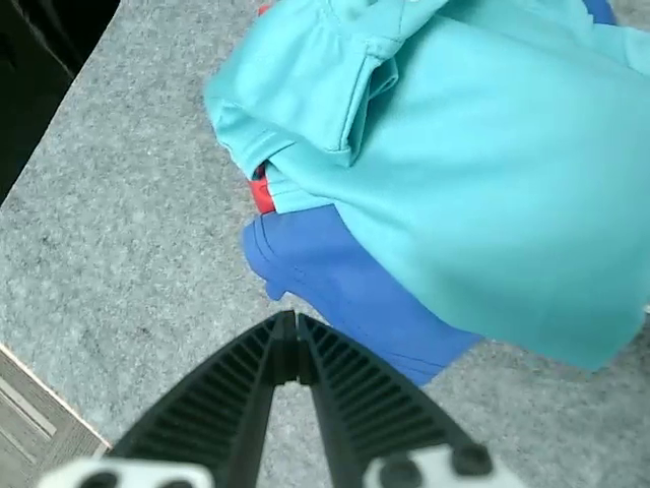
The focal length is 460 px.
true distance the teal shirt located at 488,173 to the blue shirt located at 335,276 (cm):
9.0
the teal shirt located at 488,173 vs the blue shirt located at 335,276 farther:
blue shirt
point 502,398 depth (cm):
26.0
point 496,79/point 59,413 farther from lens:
point 59,413
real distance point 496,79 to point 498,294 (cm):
8.7
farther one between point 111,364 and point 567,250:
point 111,364
